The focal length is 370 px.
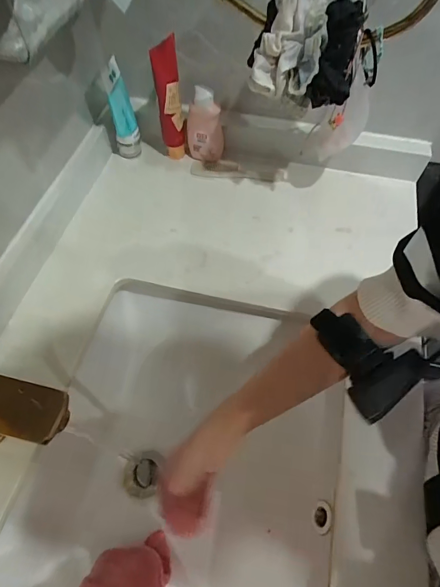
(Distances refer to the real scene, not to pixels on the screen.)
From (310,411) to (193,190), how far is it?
0.360m

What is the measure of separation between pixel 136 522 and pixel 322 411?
0.959ft

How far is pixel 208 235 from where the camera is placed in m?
0.521

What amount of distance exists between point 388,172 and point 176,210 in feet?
1.086

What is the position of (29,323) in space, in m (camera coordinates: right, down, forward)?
(-0.226, 0.036, 0.437)

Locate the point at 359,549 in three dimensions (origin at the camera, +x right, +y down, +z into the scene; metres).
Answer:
(0.126, 0.231, 0.333)

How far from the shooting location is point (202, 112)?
52.5 cm

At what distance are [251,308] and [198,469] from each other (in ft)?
0.653

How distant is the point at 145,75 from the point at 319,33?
0.930ft

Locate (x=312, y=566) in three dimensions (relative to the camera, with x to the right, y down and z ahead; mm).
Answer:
(93, 274, 371)

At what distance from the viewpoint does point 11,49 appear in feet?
0.985

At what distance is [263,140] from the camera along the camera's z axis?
22.49 inches

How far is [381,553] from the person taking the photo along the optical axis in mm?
332

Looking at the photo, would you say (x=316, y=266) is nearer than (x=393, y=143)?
Yes

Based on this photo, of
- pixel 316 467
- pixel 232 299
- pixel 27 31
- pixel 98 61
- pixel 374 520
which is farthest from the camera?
pixel 98 61

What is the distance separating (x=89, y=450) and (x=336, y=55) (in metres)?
0.546

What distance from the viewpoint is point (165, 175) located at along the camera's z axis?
1.927 feet

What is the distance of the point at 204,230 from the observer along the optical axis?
52.5 cm

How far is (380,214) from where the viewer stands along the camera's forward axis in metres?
0.548

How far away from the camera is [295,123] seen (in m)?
0.551

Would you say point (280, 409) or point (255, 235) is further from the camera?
point (255, 235)

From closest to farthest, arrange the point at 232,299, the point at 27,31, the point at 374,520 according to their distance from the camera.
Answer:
the point at 27,31
the point at 374,520
the point at 232,299

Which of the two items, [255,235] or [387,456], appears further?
[255,235]
